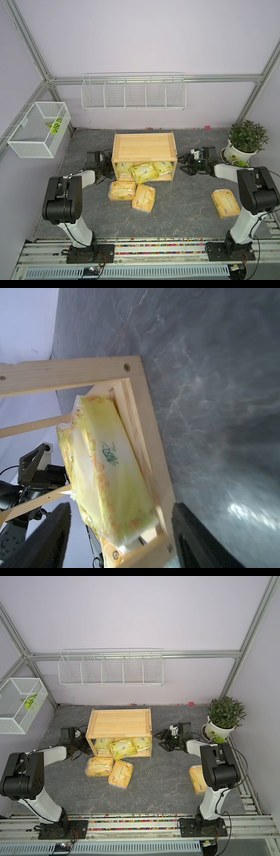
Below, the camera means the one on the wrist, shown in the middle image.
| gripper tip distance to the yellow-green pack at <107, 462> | 5.1 centimeters |
